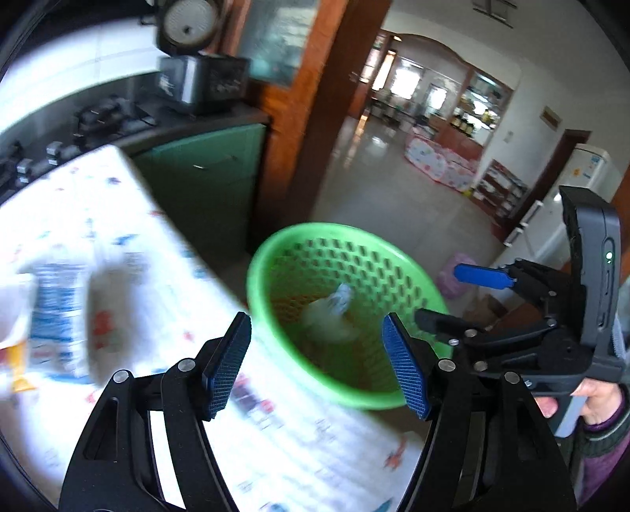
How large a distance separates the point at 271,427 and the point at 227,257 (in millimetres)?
997

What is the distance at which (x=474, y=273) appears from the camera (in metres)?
0.189

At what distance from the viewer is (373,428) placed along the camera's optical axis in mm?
164

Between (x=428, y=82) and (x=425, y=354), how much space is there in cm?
530.1

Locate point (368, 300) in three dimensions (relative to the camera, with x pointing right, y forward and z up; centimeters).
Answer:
(9.2, 42.4, -8.2)

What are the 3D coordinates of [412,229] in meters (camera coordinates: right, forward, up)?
(0.822, 1.969, 0.214)

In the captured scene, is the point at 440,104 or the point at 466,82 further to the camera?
the point at 440,104

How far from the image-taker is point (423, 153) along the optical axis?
10.115 feet

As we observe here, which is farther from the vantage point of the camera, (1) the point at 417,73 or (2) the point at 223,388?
(1) the point at 417,73

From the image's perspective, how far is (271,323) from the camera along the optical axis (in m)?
0.207

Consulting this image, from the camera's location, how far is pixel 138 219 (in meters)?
0.243

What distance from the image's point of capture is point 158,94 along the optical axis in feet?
1.706

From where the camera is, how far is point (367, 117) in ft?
15.339

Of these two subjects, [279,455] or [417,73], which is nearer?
[279,455]

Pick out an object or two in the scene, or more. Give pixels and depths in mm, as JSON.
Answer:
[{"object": "green perforated basket", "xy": [276, 252], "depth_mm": 294}, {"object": "table", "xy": [165, 292], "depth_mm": 198}]

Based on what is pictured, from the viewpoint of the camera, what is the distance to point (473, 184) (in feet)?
10.501

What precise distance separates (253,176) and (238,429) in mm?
871

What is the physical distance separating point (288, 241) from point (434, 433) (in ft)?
0.944
